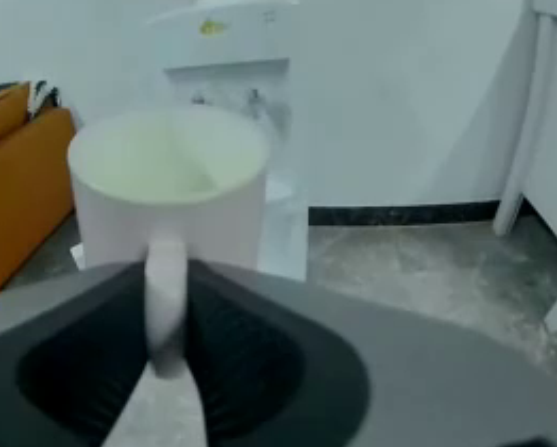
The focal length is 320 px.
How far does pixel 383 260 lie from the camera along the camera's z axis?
1.176 meters

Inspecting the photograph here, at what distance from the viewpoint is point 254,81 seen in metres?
0.553

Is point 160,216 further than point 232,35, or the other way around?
point 232,35

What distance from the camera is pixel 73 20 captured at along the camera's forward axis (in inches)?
29.36

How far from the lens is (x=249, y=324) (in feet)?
0.287

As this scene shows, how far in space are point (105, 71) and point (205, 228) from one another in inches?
41.27

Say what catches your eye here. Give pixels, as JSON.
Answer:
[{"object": "white cup", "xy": [169, 175]}]

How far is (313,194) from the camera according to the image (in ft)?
3.902

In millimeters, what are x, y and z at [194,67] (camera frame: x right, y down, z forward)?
(-144, -283, 530)

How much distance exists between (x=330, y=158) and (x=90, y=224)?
1.029 meters

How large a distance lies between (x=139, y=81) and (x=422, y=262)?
1.120 m

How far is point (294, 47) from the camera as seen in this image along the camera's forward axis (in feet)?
1.654

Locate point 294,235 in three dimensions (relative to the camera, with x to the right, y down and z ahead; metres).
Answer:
(0.039, 0.029, 0.853)

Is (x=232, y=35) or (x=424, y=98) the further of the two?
(x=424, y=98)

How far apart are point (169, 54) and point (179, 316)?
0.551 metres

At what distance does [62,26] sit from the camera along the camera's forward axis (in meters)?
0.758

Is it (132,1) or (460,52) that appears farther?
(460,52)

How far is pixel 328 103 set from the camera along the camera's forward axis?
3.146ft
